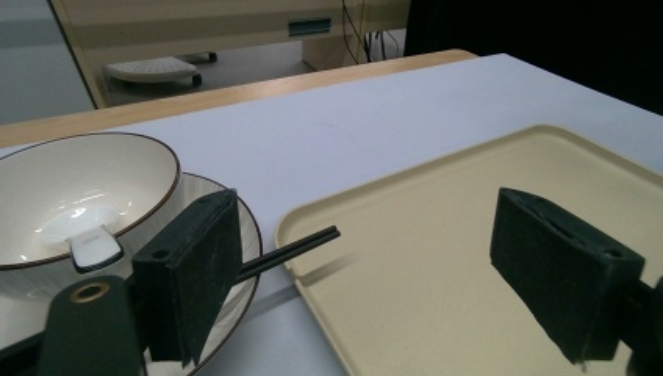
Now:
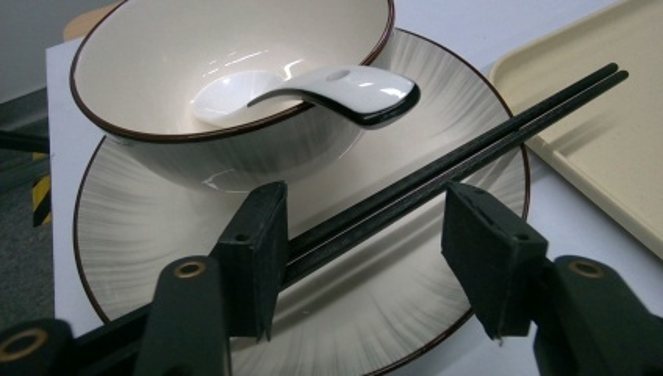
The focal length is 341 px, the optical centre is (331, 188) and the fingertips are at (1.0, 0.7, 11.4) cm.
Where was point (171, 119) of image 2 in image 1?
[18, 245]
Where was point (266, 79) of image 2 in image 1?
[107, 213]
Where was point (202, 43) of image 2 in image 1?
[57, 187]
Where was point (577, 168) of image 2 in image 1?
[310, 298]
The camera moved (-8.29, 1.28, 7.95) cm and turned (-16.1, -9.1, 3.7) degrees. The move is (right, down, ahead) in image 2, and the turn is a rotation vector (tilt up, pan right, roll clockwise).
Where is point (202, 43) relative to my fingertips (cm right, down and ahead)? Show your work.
Same point in image 1: (57, 187)
Lens distortion: small
With the camera's turn undone = (57, 187) rotated by (16.1, 9.1, -3.7) degrees = (127, 109)
Parallax in x = 127 - 202 = -75 px
Pixels from centre = 127 - 331 = -204 px
Depth = (focal length * move right - pixels from centre * move ahead) / parallax = (341 * (-8.29) - (-204) * 7.95) / (-75) = (-2826.89 - (-1621.8)) / (-75) = -1205.09 / (-75) = 16.1 cm
Right of the camera = (x - centre x) * depth / focal length = (202 - 331) * 16.1 / 341 = -6.1 cm
Down from the camera = (y - centre y) * depth / focal length = (43 - 188) * 16.1 / 341 = -6.8 cm
Offset = (right, down, depth) - fingertips = (-6.1, -6.8, 16.1) - (1.0, 0.7, 11.4) = (-7.1, -7.5, 4.7) cm
Is that point where the fingertips would close? no
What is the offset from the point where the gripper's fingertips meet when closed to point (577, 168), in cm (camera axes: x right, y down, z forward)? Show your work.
Same point in image 1: (310, 298)
Lens distortion: small
With the camera's turn undone = (310, 298) rotated by (16.1, 9.1, -3.7) degrees = (368, 198)
Parallax in x = 368 - 577 = -209 px
Pixels from centre = 368 - 331 = 37 px
Depth = (focal length * move right - pixels from centre * move ahead) / parallax = (341 * (-8.29) - 37 * 7.95) / (-209) = (-2826.89 - 294.15) / (-209) = -3121.04 / (-209) = 14.9 cm
Right of the camera ≈ 10.9 cm
Down from the camera ≈ -0.9 cm
Offset = (right, down, depth) - fingertips = (10.9, -0.9, 14.9) - (1.0, 0.7, 11.4) = (9.9, -1.6, 3.5) cm
Is that point where the fingertips would close? no
